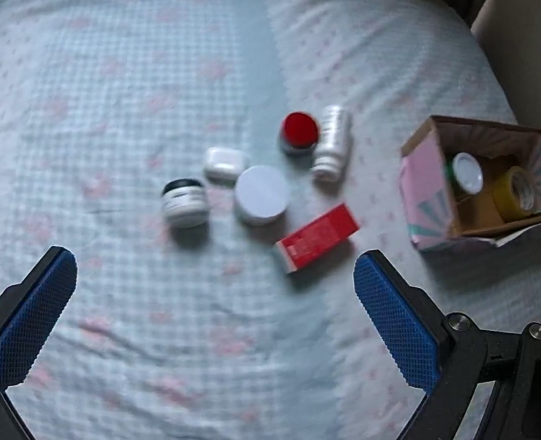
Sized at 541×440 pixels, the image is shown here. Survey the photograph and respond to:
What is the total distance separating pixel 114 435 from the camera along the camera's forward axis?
1.016 feet

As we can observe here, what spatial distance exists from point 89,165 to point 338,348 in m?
0.413

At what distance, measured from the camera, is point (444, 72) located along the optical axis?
1.938 feet

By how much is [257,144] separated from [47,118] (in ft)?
1.087

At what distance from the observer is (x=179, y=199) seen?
372 mm

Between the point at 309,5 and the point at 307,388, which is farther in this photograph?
the point at 309,5

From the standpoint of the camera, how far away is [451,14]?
67.9 centimetres

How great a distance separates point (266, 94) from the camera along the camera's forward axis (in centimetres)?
49.4

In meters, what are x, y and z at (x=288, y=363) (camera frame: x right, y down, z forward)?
(0.028, 0.178, 0.385)

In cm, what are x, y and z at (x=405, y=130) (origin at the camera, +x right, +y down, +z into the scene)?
(23.7, -14.2, 52.2)

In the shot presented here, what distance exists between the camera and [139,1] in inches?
19.84

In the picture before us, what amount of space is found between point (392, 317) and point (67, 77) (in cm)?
56.5

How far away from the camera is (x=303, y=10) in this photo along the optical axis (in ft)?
1.861

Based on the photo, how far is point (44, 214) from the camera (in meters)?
0.373

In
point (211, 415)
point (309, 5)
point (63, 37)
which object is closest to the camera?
point (211, 415)

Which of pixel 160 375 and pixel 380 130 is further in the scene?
pixel 380 130

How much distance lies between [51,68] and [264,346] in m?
0.549
